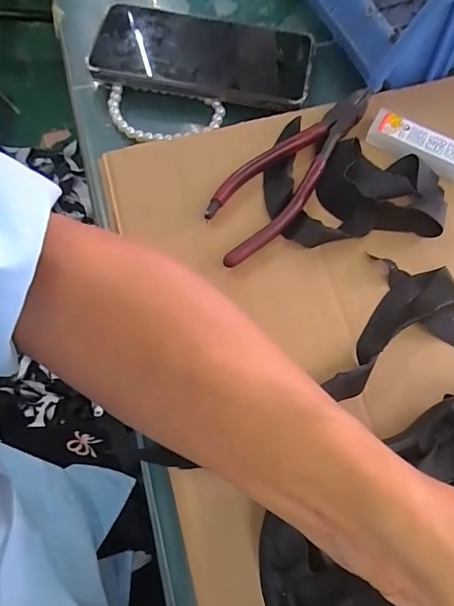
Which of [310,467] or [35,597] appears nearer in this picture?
[310,467]

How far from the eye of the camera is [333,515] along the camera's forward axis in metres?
0.137

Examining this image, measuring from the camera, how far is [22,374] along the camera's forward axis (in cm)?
102.9

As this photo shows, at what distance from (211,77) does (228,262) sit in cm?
15.6

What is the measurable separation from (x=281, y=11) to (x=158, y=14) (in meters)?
0.104

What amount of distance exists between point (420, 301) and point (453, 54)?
0.204 metres

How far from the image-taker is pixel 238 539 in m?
0.214

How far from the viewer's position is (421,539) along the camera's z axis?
117 millimetres

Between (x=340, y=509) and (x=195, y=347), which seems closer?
(x=340, y=509)

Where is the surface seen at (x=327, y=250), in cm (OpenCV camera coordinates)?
(7.0, -3.3, 27.9)

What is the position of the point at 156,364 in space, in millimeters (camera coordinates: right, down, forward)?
(-26, 25, 162)

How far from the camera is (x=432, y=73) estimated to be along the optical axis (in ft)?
1.075

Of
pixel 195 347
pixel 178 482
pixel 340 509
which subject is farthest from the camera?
pixel 178 482

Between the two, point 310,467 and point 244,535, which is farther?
point 244,535

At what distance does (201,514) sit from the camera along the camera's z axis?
0.747 feet

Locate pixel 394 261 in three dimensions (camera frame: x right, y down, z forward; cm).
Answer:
(11.4, -2.6, 26.9)

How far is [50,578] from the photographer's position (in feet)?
0.853

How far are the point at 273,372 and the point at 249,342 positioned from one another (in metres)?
0.017

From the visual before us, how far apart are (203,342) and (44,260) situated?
6.8 centimetres

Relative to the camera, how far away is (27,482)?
0.992 ft

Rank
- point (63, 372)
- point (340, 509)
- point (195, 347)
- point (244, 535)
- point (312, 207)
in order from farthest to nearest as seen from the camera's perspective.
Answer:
1. point (312, 207)
2. point (244, 535)
3. point (63, 372)
4. point (195, 347)
5. point (340, 509)

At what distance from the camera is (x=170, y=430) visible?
17.0 cm

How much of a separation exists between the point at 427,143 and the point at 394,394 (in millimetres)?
182
